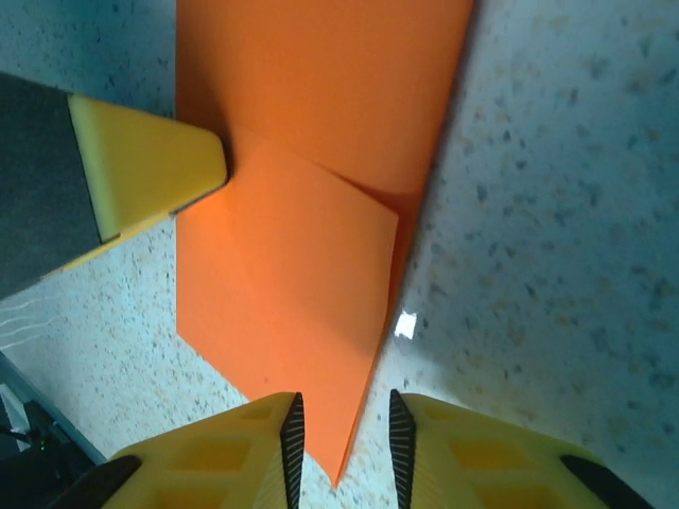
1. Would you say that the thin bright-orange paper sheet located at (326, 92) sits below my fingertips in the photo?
no
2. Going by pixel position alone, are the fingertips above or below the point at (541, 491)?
above
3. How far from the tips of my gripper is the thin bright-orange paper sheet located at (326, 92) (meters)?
0.074
